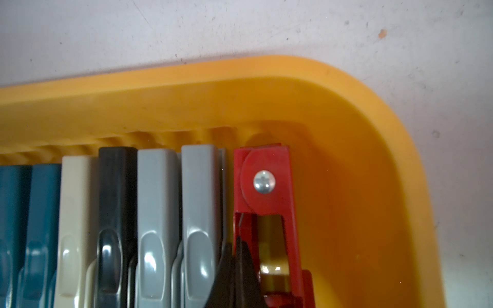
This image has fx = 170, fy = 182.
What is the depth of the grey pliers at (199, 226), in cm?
10.7
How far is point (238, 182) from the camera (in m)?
0.10
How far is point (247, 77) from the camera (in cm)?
7.0
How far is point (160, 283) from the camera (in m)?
0.11
